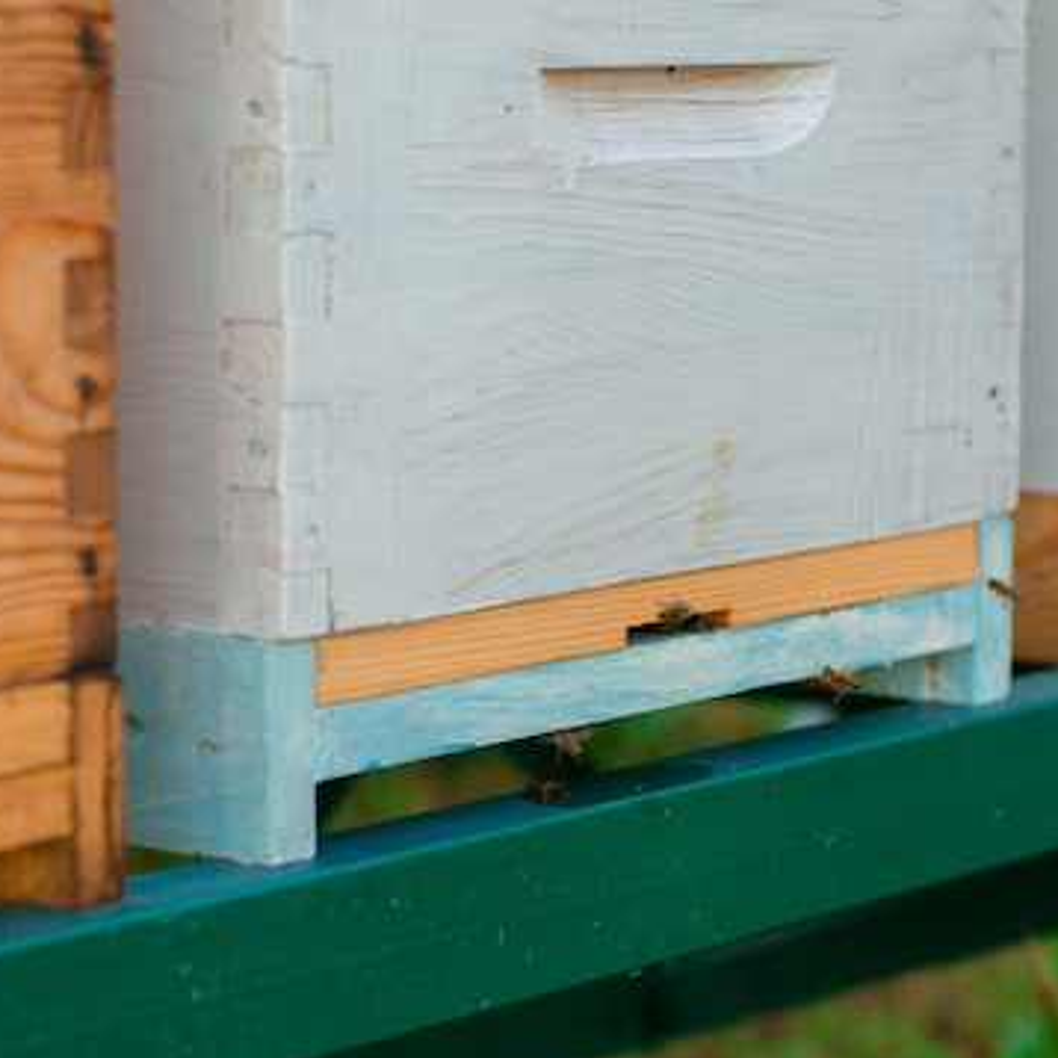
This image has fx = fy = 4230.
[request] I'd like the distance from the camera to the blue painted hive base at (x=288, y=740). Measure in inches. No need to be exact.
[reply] The camera sees the blue painted hive base at (x=288, y=740) at a depth of 82 inches.
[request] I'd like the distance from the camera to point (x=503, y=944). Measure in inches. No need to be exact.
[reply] The camera sees point (x=503, y=944) at a depth of 87 inches.
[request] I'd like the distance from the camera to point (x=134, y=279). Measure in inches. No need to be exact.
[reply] The camera sees point (x=134, y=279) at a depth of 83 inches.
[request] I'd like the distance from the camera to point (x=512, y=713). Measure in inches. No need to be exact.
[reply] The camera sees point (x=512, y=713) at a depth of 87 inches.
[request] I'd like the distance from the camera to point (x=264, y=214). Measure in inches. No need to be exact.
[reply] The camera sees point (x=264, y=214) at a depth of 80 inches.
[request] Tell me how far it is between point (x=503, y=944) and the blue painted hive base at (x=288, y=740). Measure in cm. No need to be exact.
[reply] In the real scene, point (x=503, y=944) and the blue painted hive base at (x=288, y=740) are separated by 20 centimetres, point to point.
